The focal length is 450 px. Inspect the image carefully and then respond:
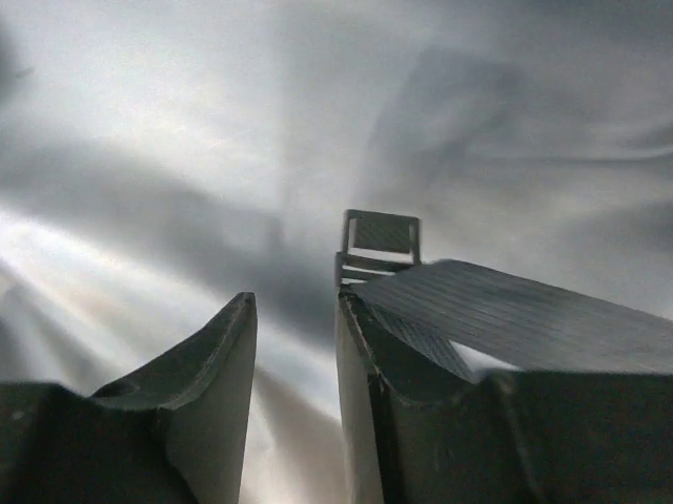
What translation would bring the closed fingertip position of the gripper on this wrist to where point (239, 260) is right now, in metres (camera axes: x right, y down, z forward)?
(-0.020, -0.013, 0.036)

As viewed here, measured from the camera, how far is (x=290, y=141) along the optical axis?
154 millimetres

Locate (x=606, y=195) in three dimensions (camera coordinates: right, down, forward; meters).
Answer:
(0.073, -0.015, 0.130)

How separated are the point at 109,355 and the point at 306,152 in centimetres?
16.7

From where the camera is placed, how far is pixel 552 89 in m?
0.121

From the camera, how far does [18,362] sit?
25.2 cm

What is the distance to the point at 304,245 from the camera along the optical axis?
0.571 ft

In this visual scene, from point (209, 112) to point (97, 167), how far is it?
0.061 meters

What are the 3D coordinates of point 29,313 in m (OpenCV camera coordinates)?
(-0.180, 0.036, 0.248)

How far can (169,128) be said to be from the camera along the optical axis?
0.528 ft

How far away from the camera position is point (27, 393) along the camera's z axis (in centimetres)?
3.2

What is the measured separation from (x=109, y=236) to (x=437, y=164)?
14.4 centimetres

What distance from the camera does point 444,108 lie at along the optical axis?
13.3 cm

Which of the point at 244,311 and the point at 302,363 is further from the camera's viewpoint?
the point at 302,363

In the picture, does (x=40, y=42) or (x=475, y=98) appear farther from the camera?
(x=40, y=42)

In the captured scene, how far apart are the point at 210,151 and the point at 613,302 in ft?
0.461

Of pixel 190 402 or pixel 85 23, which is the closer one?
pixel 190 402

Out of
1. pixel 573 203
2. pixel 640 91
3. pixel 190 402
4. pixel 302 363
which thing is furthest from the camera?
pixel 302 363

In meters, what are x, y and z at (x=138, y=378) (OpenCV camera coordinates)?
(-0.035, 0.022, 0.077)

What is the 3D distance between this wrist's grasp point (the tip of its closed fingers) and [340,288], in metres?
0.030

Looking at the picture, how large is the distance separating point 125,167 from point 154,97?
1.38 inches

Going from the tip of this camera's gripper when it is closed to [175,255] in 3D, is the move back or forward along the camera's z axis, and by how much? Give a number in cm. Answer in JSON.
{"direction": "forward", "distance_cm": 4.3}

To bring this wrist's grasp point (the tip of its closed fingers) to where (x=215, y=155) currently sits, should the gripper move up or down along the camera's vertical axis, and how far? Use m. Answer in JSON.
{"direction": "up", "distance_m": 0.053}

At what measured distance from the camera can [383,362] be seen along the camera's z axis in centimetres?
8.9

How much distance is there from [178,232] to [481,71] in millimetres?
128

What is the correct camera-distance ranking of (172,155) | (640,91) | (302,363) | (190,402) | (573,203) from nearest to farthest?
(190,402), (640,91), (573,203), (172,155), (302,363)

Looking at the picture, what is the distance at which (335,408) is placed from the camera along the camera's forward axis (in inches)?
9.10
